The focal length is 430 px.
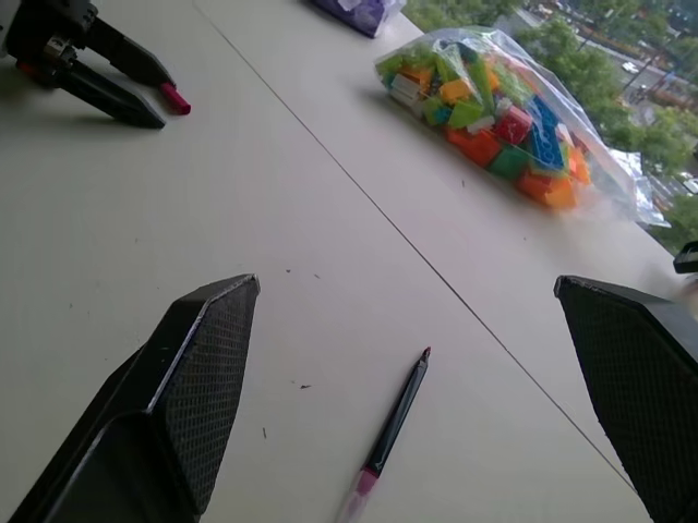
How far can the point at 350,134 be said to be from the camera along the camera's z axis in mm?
442

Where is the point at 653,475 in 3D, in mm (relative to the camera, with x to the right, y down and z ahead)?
(50, 35, 68)

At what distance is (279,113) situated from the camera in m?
0.417

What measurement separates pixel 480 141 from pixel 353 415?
0.364 metres

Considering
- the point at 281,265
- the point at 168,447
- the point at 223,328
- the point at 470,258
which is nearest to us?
the point at 168,447

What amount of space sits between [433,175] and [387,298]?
0.187 meters

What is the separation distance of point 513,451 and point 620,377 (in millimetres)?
234

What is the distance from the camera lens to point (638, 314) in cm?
7.3

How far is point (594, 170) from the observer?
455 millimetres

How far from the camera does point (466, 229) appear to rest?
1.372 ft

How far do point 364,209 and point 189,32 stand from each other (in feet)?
0.899

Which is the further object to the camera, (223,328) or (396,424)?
(396,424)

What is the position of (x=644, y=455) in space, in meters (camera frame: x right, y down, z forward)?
(0.050, 0.033, 0.071)

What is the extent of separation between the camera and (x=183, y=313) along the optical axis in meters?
0.074

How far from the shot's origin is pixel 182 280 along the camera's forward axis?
0.262 meters

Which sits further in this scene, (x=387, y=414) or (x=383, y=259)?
(x=383, y=259)

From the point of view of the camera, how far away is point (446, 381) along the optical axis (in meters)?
0.292

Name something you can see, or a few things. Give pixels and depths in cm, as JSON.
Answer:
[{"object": "marker", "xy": [393, 418], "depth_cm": 25.5}]
